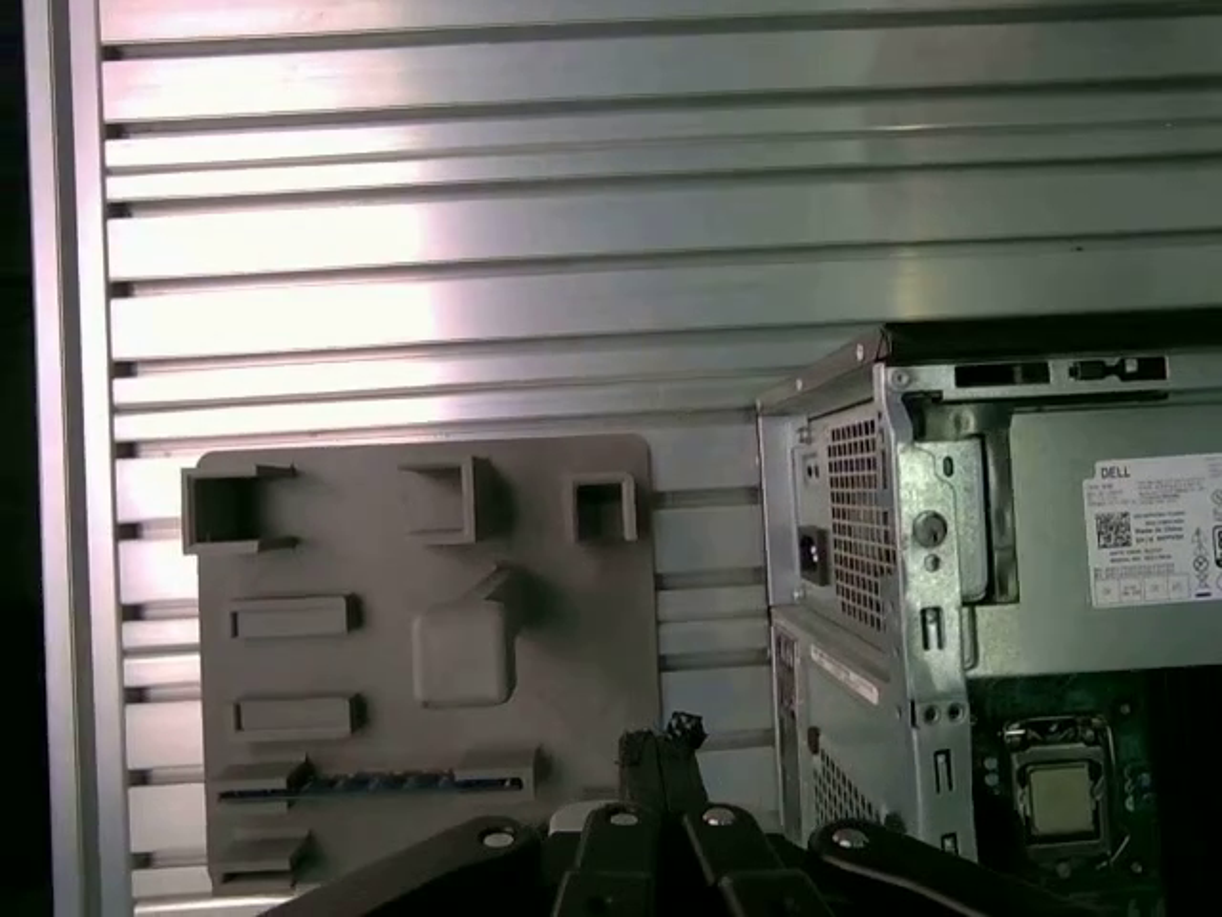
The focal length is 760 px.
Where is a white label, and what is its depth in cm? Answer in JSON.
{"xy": [1152, 507], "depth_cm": 21.7}
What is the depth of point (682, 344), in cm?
37.5
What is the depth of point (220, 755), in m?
0.357
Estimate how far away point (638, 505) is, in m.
0.369
